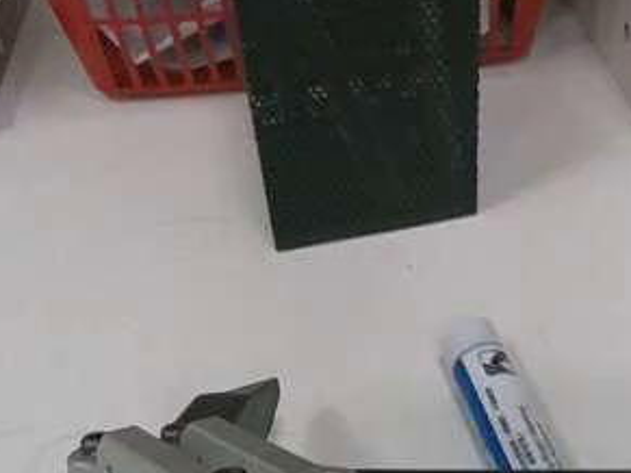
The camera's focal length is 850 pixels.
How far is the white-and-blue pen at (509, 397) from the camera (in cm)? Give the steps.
Actual span: about 2.0 cm
Edges: (465, 417), (535, 386)
Span in the image = sqrt((535 - 465)^2 + (417 - 386)^2) = 77 px
Distance from the camera = focal length * actual span / span in the image = 850 * 2.0 / 77 = 22.1 cm
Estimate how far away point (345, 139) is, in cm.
26.6
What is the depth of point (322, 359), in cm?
24.8
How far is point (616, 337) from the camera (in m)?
0.253
